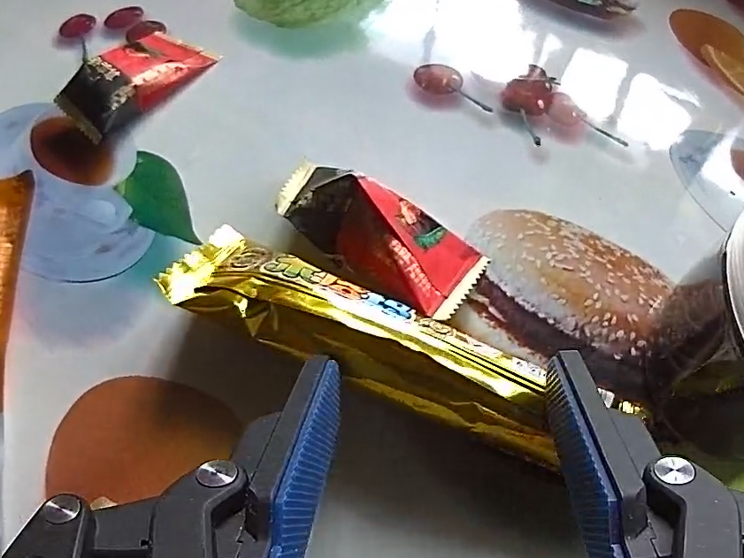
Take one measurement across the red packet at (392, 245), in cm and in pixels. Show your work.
Actual size ≈ 6.1 cm
Edge pixels: (294, 174), (463, 297)
Size in the image = √((463 - 294)² + (297 - 174)²) = 209 px
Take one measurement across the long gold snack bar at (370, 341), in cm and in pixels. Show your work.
Actual size ≈ 2.2 cm
Edge pixels: (353, 380), (389, 299)
Size in the image = √((389 - 353)² + (380 - 299)²) = 89 px
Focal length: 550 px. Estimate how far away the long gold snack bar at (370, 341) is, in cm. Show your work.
Depth = focal length × actual size / size in the image = 550 × 2.2 / 89 = 13.6 cm
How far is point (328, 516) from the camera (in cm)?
12.1
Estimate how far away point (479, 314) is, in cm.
15.8
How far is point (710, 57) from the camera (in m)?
0.25
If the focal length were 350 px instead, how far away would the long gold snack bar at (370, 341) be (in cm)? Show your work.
Depth = focal length × actual size / size in the image = 350 × 2.2 / 89 = 8.7 cm
